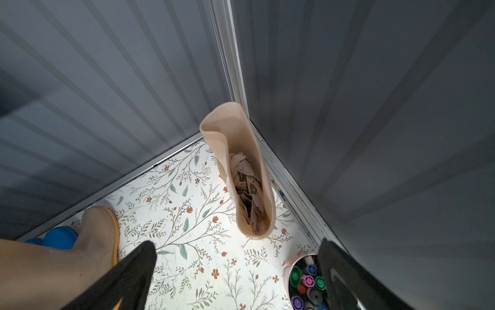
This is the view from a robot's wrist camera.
gripper aim correction toward the beige boot located at (45, 276) = Left by 0.315 m; down by 0.205 m.
